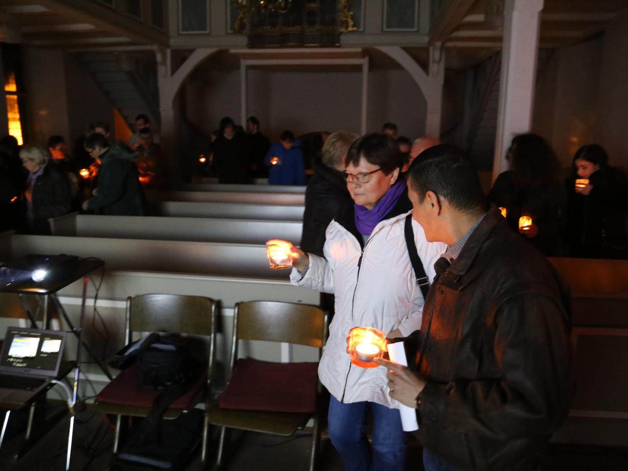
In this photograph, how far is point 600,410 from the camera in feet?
8.83

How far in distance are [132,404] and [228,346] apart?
2.20ft

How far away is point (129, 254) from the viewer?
11.9ft

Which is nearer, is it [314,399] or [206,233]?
[314,399]

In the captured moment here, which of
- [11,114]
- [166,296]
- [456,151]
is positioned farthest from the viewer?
[11,114]

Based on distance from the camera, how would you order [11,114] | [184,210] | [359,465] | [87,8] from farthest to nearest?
[11,114] → [87,8] → [184,210] → [359,465]

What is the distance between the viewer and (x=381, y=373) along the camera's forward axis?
1.87m

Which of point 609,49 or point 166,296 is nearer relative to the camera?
point 166,296

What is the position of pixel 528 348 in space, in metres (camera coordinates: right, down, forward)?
(0.47, 0.25, 1.05)

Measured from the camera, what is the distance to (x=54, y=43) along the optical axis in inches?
341

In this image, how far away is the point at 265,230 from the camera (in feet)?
13.7

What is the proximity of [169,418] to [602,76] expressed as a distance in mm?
7484

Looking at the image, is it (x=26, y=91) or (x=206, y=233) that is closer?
(x=206, y=233)

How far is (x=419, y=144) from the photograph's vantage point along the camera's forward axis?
346 cm

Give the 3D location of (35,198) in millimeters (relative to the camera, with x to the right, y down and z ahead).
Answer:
(-2372, -314, 4164)

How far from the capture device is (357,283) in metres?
1.89

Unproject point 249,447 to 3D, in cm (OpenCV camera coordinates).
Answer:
(-38, 124, 283)

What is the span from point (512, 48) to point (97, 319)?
3386mm

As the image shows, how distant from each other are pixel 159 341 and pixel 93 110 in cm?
947

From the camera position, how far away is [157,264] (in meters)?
3.64

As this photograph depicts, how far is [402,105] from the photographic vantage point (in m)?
11.7

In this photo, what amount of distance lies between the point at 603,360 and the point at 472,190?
6.43 ft

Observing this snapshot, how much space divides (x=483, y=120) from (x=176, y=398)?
9.31m
